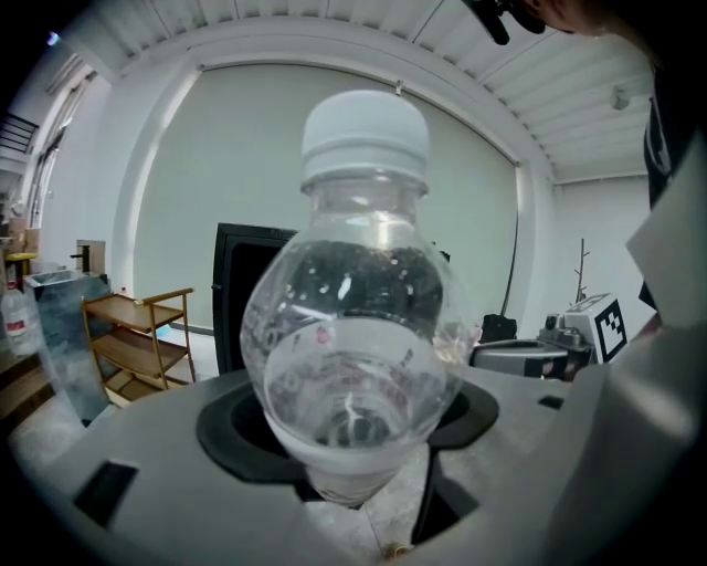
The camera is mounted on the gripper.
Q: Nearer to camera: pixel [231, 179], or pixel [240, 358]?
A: Pixel [240, 358] sits closer.
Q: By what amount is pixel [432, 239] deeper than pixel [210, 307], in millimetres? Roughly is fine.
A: Depth difference is 316 millimeters.
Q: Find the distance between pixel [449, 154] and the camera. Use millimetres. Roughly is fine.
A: It's 1165 millimeters away.
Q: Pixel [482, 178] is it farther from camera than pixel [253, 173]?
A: yes
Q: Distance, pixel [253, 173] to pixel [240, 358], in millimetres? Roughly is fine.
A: It's about 1100 millimeters.
